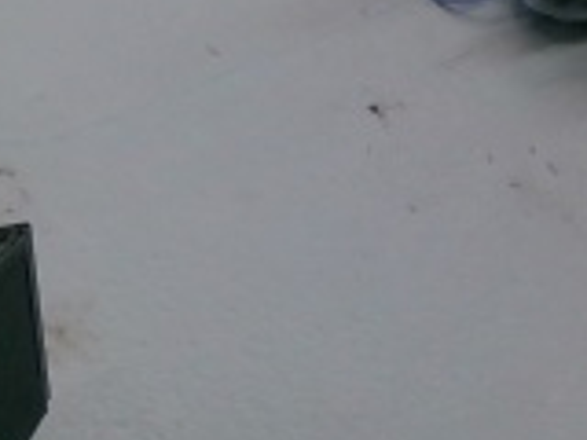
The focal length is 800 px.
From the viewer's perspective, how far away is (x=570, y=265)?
0.739 feet

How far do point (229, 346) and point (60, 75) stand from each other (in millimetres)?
112

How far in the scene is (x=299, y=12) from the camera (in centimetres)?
29.6

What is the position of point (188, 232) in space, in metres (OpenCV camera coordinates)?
(-0.027, 0.003, 0.210)

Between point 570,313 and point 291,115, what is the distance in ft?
0.34

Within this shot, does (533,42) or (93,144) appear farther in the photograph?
(533,42)

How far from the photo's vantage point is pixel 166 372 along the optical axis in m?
0.18

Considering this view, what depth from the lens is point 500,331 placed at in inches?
8.01

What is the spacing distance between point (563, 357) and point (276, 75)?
0.13m

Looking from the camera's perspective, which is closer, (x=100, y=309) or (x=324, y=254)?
(x=100, y=309)

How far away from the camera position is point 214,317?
19.2 centimetres

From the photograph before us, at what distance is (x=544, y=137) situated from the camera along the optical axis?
267 mm

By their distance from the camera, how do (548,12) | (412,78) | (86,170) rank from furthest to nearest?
(548,12), (412,78), (86,170)

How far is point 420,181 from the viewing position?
240mm

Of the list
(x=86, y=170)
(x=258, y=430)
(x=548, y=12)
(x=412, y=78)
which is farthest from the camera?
(x=548, y=12)

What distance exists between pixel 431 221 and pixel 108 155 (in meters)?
0.09

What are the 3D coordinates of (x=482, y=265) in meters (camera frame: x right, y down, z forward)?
(0.052, 0.013, 0.220)

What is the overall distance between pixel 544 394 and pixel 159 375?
0.09 m

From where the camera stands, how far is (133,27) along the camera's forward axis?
27.2cm

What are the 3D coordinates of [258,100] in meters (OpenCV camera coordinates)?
(-0.011, -0.038, 0.256)

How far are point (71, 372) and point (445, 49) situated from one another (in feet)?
0.61

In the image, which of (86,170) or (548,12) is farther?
(548,12)

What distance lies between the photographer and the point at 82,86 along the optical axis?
9.67 inches
